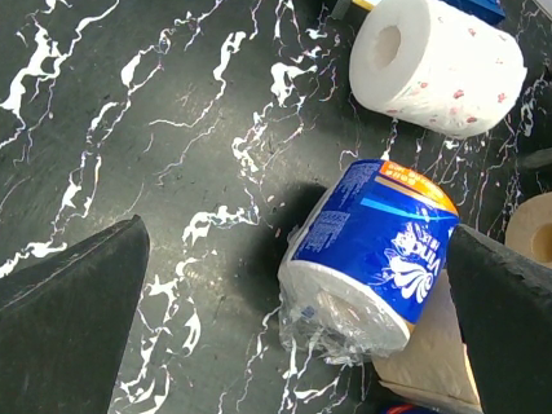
> If the white roll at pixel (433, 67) gets towed away from the middle of the image, which side goes first, left or right?
A) right B) left
A) right
> In an unaltered print of this photo, which half, right or left, should you tell a friend to check for the white roll?
A) right B) left
A) right
